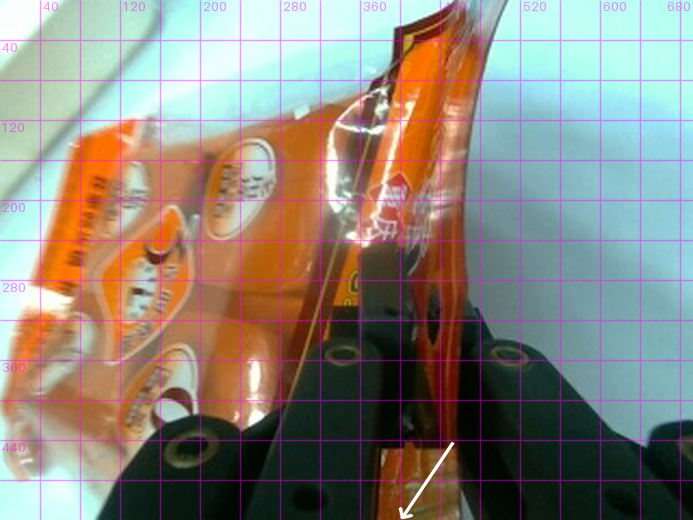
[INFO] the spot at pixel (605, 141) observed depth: 7.2 inches.
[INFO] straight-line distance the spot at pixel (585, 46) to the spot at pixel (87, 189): 8.6 inches.
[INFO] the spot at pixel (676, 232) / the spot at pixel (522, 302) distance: 2.4 inches.
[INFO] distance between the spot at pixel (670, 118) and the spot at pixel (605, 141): 1.0 inches.
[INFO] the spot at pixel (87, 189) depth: 7.8 inches.
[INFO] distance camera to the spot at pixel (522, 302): 6.9 inches.
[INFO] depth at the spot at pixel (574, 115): 7.5 inches.
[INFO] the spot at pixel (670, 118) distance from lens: 7.1 inches.
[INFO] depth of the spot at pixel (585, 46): 7.7 inches.
